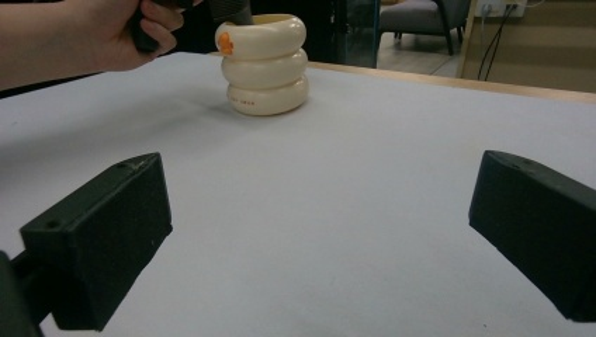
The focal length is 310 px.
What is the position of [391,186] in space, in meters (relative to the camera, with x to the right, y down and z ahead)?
(0.072, 0.014, 0.235)

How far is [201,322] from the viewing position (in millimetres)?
154

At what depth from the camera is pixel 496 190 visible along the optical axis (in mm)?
82

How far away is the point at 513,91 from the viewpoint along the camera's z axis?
0.413m

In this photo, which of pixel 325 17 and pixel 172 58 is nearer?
pixel 172 58

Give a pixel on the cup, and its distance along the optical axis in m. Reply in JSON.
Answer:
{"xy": [263, 63], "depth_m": 0.326}

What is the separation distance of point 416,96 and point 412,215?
226 mm

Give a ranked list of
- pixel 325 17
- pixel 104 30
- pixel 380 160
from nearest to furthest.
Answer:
1. pixel 380 160
2. pixel 104 30
3. pixel 325 17

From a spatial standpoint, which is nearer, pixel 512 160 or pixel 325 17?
pixel 512 160

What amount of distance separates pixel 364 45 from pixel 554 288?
2.035 metres

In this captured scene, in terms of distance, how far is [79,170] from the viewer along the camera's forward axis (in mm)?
291

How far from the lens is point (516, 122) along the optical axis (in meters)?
0.301

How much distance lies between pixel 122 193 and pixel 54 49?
310 mm

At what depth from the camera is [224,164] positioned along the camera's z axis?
0.281m

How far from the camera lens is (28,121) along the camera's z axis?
410 millimetres

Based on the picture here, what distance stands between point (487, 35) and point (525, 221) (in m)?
1.544

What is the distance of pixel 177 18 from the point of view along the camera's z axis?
0.330m

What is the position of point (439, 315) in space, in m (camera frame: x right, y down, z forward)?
(0.069, 0.071, 0.147)
